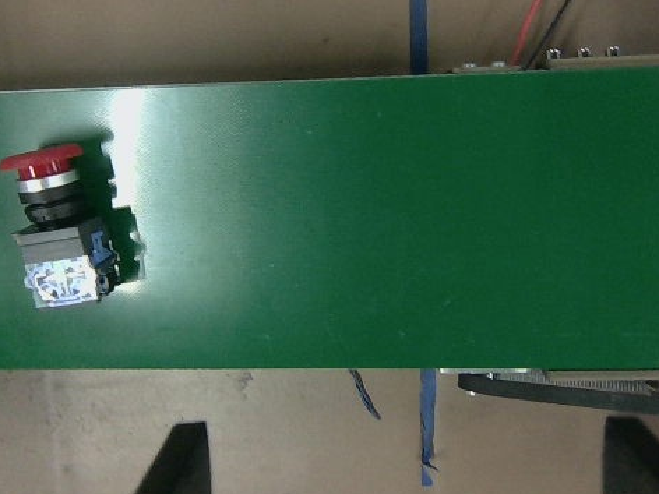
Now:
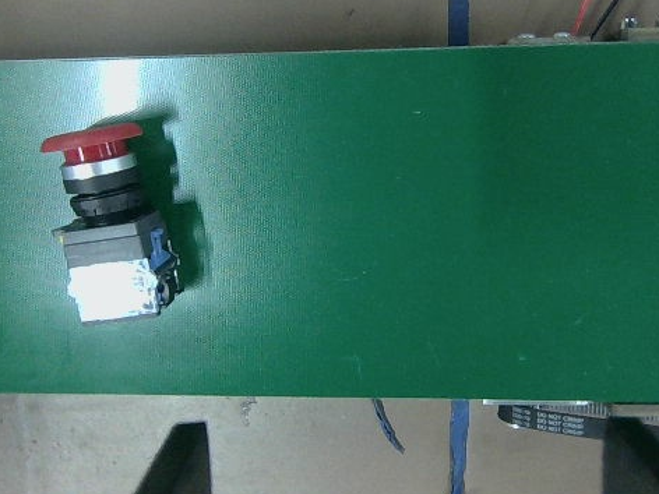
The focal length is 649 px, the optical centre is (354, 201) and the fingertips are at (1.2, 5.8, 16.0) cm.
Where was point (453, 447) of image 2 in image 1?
[422, 414]
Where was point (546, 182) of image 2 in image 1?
[482, 187]
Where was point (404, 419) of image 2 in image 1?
[380, 390]
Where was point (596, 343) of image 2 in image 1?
[532, 320]
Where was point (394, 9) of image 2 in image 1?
[363, 36]
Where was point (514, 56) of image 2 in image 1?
[454, 83]
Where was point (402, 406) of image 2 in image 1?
[379, 380]
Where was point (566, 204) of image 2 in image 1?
[498, 205]
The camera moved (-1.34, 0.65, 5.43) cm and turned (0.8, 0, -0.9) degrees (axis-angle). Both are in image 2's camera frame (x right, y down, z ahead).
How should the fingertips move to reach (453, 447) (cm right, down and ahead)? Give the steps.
Same point in image 1: (422, 414)
Lens distortion: small
Corrected for the turn = (422, 414) rotated by (-0.8, 0, 0.9) degrees = (419, 425)
Shift in x = 419 − 453 = -34 px
Pixels from centre = 419 − 354 = 65 px
Depth = (focal length × move right − pixels from centre × move ahead) ÷ shift = (649 × (-1.34) − 65 × 5.43) ÷ (-34) = (-869.66 − 352.95) ÷ (-34) = -1222.61 ÷ (-34) = 36.0 cm
Right of the camera = (x − centre x) × depth ÷ focal length = (453 − 354) × 36.0 ÷ 649 = 5.5 cm
Down from the camera = (y − centre y) × depth ÷ focal length = (447 − 201) × 36.0 ÷ 649 = 13.6 cm
From the fingertips = (right, down, depth) − fingertips = (5.5, 13.6, 36.0) − (1.2, 5.8, 16.0) = (4.3, 7.8, 20.0) cm
Would the fingertips close on that exact spot? no
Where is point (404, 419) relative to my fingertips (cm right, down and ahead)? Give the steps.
Same point in image 1: (380, 390)
Lens distortion: small
Corrected for the turn = (380, 390) rotated by (-0.8, 0, 0.9) degrees = (377, 400)
Shift in x = 377 − 404 = -27 px
Pixels from centre = 377 − 354 = 23 px
Depth = (focal length × move right − pixels from centre × move ahead) ÷ shift = (649 × (-1.34) − 23 × 5.43) ÷ (-27) = (-869.66 − 124.89) ÷ (-27) = -994.55 ÷ (-27) = 36.8 cm
Right of the camera = (x − centre x) × depth ÷ focal length = (404 − 354) × 36.8 ÷ 649 = 2.8 cm
Down from the camera = (y − centre y) × depth ÷ focal length = (419 − 201) × 36.8 ÷ 649 = 12.4 cm
From the fingertips = (right, down, depth) − fingertips = (2.8, 12.4, 36.8) − (1.2, 5.8, 16.0) = (1.6, 6.6, 20.8) cm
Would the fingertips close on that exact spot? no
